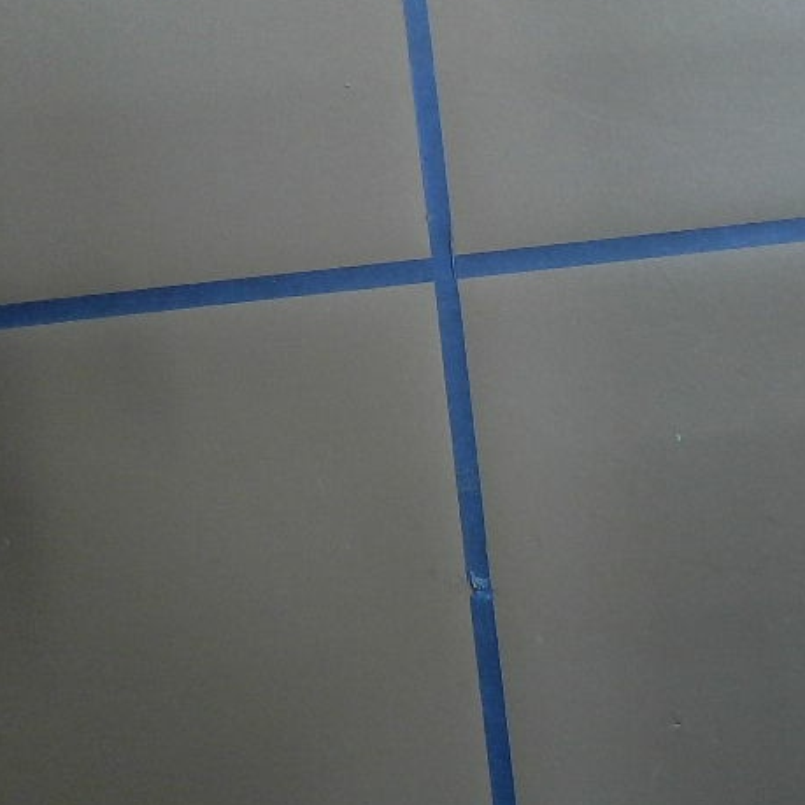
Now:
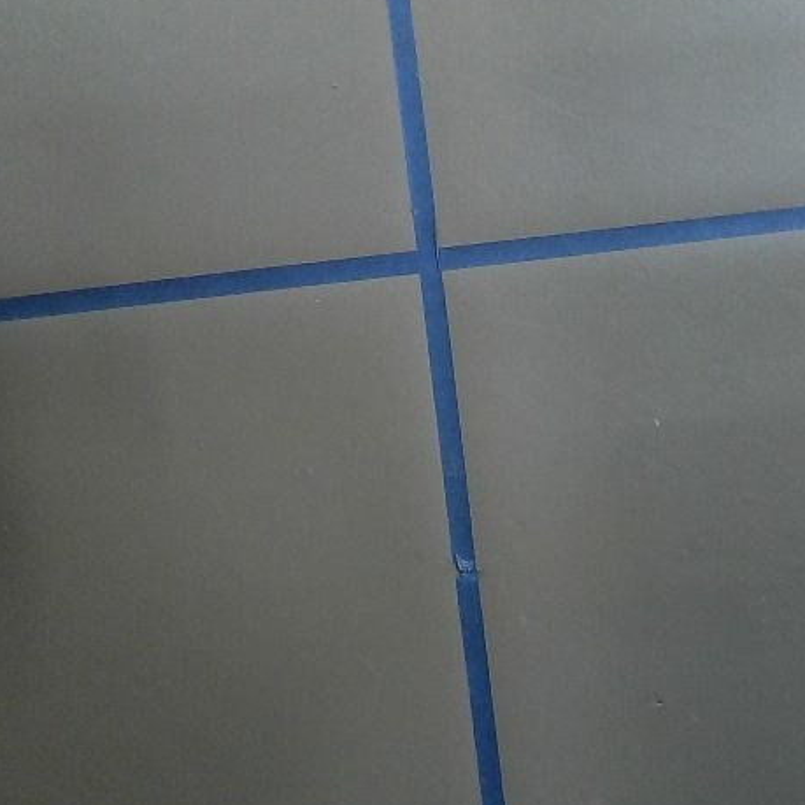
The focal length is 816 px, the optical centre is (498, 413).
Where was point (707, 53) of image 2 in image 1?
[735, 53]
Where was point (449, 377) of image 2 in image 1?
[465, 389]
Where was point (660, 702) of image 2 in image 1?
[678, 723]
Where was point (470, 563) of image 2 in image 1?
[485, 581]
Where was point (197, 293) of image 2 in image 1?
[204, 301]
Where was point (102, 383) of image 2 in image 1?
[107, 392]
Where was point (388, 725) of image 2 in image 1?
[399, 744]
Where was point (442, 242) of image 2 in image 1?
[458, 250]
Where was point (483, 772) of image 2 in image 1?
[496, 793]
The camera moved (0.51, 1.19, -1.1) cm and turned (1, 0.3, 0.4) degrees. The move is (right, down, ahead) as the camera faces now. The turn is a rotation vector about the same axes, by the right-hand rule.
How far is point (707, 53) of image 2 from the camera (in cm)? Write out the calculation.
Match in image 1: (735, 53)
Lens distortion: small
Without the rotation = (735, 53) rotated by (-1, -0.3, -0.4) degrees = (726, 69)
Disparity in x = 726 - 707 = 19 px
Pixels from centre = 726 - 498 = 228 px
Depth = (focal length · move right - pixels from centre · move ahead) / disparity = (816 · 0.51 - 228 · (-1.1)) / 19 = (416.16 - (-250.8)) / 19 = 666.96 / 19 = 35.1 cm
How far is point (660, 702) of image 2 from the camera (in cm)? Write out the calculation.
Match in image 1: (678, 723)
Lens distortion: small
Without the rotation = (678, 723) rotated by (-1, -0.3, -0.4) degrees = (677, 738)
Disparity in y = 738 - 702 = 36 px
Pixels from centre = 738 - 413 = 325 px
Depth = (focal length · move down - pixels from centre · move ahead) / disparity = (816 · 1.19 - 325 · (-1.1)) / 36 = (971.04 - (-357.5)) / 36 = 1328.54 / 36 = 36.9 cm
